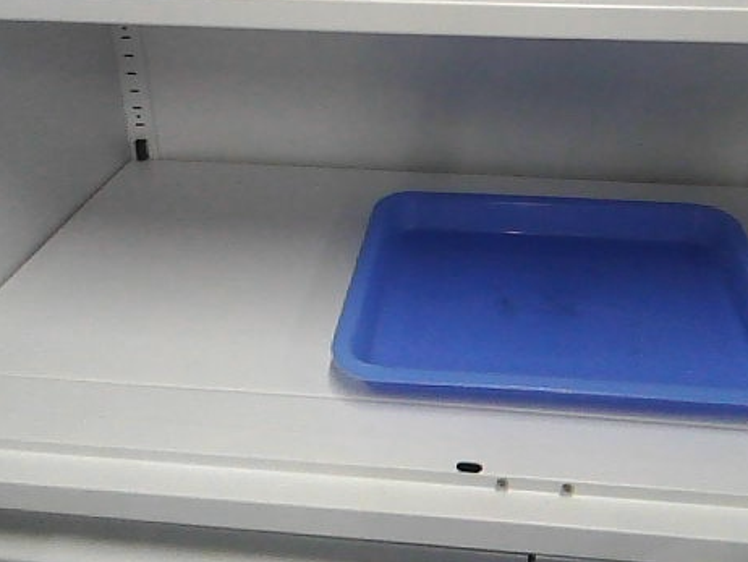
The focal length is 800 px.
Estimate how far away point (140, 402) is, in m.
0.553
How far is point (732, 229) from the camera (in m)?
0.714
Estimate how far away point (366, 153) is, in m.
0.895
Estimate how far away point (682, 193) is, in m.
0.836
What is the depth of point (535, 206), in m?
0.750
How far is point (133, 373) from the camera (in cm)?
58.4
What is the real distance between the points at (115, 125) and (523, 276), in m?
0.470
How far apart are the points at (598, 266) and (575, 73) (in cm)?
22.7
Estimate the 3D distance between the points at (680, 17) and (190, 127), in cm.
62.0
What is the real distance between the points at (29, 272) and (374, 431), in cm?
36.7
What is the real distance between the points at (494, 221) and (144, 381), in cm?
33.8
